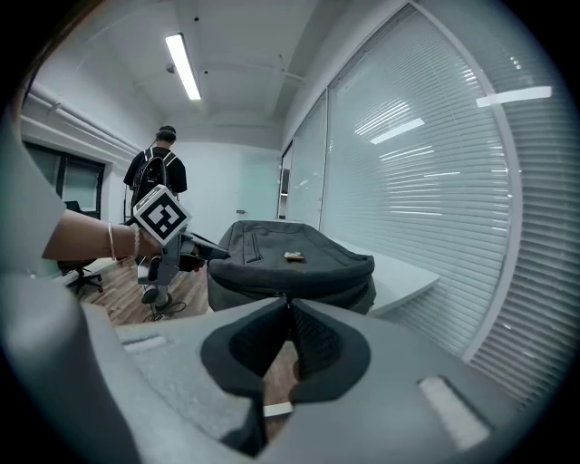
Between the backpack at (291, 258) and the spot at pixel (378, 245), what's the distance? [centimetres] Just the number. 52.3
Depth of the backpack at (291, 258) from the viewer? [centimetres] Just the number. 30.5
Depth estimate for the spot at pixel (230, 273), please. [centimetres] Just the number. 14.8
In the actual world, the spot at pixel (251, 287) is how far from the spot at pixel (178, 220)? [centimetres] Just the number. 16.7
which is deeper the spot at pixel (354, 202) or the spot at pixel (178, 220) spot at pixel (354, 202)
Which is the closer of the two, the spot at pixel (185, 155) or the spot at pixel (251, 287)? spot at pixel (251, 287)
